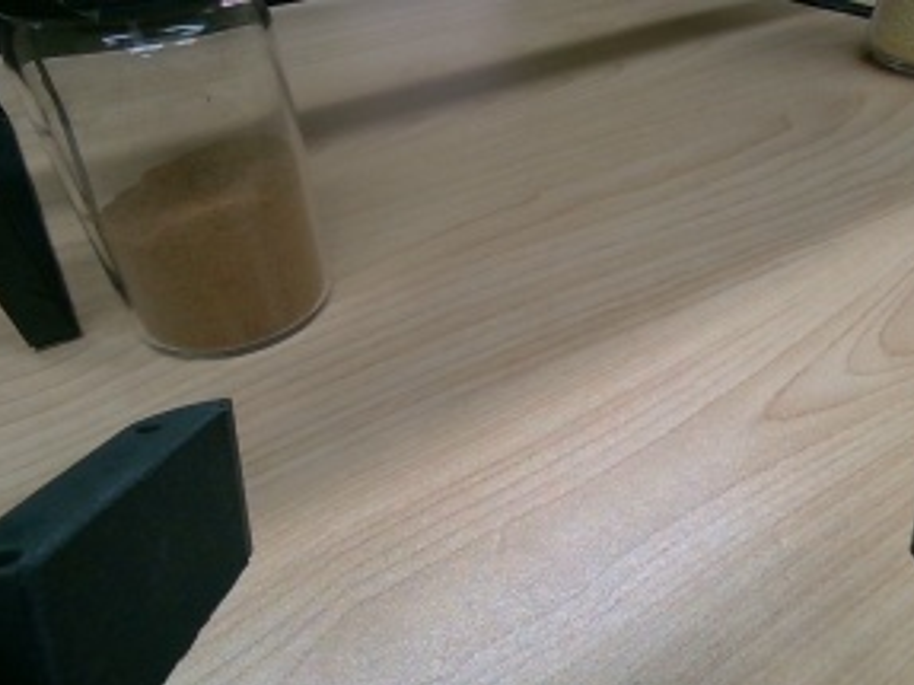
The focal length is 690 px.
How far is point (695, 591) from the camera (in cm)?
10.9
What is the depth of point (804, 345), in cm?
15.5
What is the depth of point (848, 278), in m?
0.17
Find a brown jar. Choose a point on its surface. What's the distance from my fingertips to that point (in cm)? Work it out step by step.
Where the fingertips would meet: pixel (572, 422), depth ≈ 11.2 cm
Brown jar: pixel (211, 205), depth ≈ 13.7 cm
Forward = object depth - fingertip depth = 13.7 - 11.2 = 2.5 cm
Right of the fingertips ≈ -6.9 cm
Down from the fingertips ≈ -4.2 cm
Distance = sqrt(forward^2 + right^2 + down^2) = sqrt(2.5^2 + (-6.9)^2 + (-4.2)^2) = 8.5 cm
